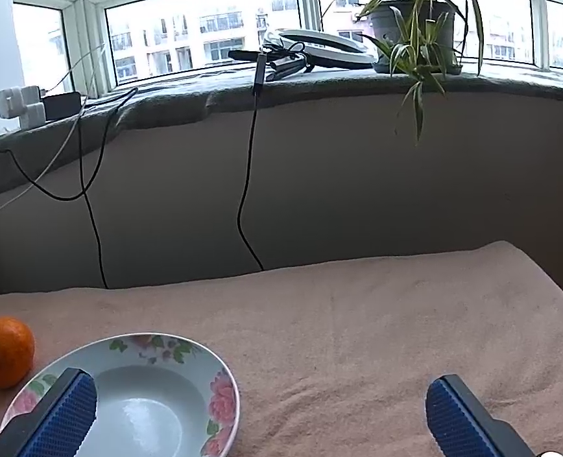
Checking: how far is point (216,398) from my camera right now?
9.7 in

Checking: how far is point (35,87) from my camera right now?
20.8 in

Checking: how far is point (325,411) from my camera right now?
10.1 in

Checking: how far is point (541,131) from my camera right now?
20.8 in

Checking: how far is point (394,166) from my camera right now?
21.2 in

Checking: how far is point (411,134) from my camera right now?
20.6 in

